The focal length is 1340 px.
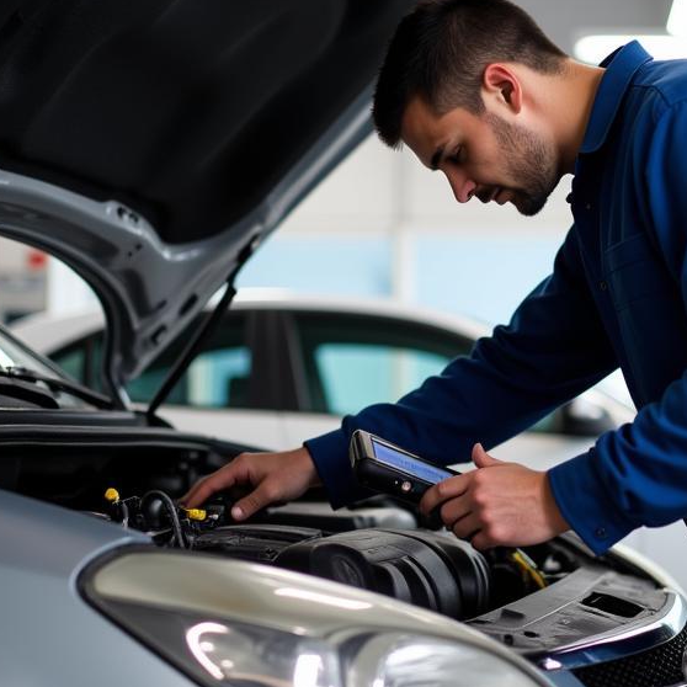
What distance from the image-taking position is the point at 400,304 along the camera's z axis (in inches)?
190

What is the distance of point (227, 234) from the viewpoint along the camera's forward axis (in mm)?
2774

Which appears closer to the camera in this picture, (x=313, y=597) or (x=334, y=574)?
(x=313, y=597)

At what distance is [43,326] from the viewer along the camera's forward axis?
5.14m

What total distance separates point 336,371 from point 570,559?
2.70 meters

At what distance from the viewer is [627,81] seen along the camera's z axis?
1615 mm

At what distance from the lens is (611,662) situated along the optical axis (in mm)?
1533

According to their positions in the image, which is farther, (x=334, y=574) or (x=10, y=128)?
(x=10, y=128)

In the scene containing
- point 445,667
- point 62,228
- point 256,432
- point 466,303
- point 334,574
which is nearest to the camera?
point 445,667

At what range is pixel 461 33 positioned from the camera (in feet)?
5.42

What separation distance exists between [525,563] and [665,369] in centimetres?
52

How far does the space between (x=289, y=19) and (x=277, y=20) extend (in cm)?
3

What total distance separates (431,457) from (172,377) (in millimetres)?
665

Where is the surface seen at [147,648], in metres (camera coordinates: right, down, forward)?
(-0.17, 0.27, 1.19)

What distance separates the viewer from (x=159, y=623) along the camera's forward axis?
1208 mm

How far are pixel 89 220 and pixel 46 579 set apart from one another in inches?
52.9

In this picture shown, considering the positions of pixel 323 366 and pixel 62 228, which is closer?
pixel 62 228

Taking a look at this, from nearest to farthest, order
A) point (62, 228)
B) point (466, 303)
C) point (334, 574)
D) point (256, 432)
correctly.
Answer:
point (334, 574) < point (62, 228) < point (256, 432) < point (466, 303)

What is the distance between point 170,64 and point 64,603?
4.13ft

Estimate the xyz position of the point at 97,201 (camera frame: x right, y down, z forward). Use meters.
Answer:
(-0.45, -0.26, 2.49)

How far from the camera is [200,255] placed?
2778 mm

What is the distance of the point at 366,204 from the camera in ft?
38.8

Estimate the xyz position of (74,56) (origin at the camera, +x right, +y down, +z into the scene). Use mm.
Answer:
(-409, -439, 2084)
